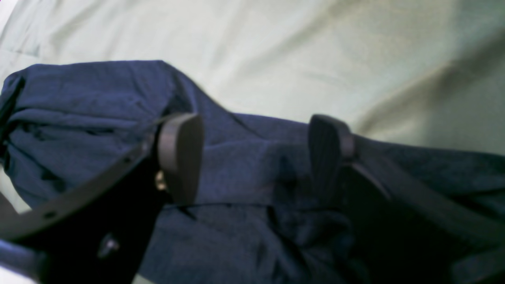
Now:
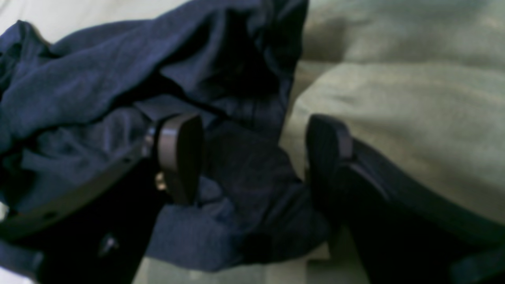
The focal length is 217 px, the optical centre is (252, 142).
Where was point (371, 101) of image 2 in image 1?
hidden
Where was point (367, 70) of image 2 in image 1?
hidden
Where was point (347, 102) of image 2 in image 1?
hidden
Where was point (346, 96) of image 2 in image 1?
hidden
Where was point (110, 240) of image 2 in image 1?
on the gripper
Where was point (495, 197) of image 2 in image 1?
out of view
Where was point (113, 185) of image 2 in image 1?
on the gripper
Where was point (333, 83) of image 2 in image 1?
hidden
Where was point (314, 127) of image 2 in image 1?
on the gripper
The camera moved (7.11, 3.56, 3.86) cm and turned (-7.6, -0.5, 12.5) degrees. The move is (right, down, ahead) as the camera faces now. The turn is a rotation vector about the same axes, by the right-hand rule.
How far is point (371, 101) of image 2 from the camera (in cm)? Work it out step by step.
Match in image 1: hidden, so can't triangulate
Estimated depth ≈ 11.1 cm
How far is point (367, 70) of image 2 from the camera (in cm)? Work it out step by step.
Match in image 1: hidden, so can't triangulate
Estimated depth ≈ 11.1 cm
